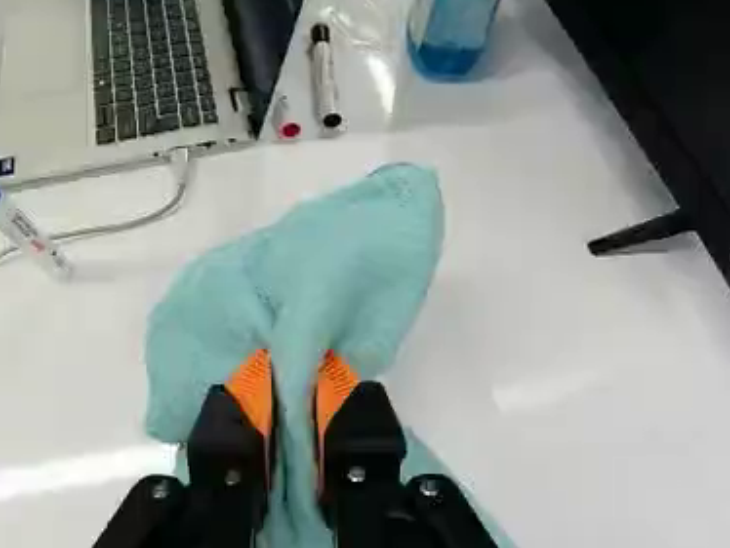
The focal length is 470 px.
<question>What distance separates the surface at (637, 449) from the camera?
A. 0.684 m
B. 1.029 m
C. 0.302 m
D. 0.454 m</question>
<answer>C.</answer>
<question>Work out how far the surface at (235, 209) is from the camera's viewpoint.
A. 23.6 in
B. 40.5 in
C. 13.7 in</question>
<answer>C.</answer>
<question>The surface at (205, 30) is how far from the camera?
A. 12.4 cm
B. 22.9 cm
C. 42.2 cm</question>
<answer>C.</answer>
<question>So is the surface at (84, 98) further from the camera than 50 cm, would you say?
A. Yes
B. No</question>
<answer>B.</answer>
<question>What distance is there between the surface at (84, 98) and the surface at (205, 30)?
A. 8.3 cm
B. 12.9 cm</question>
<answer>B.</answer>
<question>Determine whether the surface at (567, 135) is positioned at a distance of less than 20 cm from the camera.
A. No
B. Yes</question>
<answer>A.</answer>
